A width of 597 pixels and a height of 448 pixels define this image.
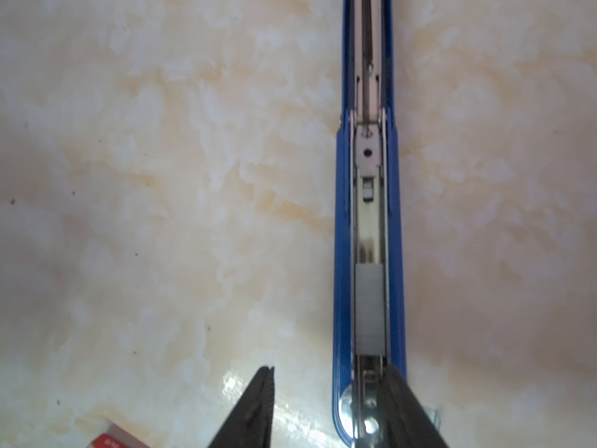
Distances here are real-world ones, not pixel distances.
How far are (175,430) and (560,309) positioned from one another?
207 mm

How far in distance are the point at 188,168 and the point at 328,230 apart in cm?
9.2

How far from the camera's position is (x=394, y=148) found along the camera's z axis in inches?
5.09

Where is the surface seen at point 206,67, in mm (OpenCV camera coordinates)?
(-55, -90, 177)

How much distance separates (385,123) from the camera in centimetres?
12.2

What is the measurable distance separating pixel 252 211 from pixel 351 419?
10.6cm

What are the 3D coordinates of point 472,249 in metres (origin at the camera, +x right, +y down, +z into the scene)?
(0.088, 0.012, 0.132)

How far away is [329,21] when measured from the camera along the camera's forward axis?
0.525 ft

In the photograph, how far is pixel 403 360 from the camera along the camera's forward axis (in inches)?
4.79

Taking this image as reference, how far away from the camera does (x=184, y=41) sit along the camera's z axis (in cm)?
18.2

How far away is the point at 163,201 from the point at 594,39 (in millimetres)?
246

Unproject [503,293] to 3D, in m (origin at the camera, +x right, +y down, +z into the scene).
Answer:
(0.100, 0.032, 0.127)

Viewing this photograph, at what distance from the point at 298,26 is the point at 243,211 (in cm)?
10.7

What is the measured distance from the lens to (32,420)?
0.602ft

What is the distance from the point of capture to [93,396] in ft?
0.575

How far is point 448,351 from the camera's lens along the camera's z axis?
0.429 feet

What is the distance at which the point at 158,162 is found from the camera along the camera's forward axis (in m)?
0.179

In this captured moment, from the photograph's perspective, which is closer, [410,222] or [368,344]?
[368,344]

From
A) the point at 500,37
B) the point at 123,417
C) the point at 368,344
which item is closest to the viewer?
the point at 368,344

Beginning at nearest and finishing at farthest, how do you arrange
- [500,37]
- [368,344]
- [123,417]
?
[368,344] → [500,37] → [123,417]

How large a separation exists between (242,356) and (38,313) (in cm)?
13.6

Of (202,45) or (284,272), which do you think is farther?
(202,45)

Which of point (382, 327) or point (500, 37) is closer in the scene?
point (382, 327)
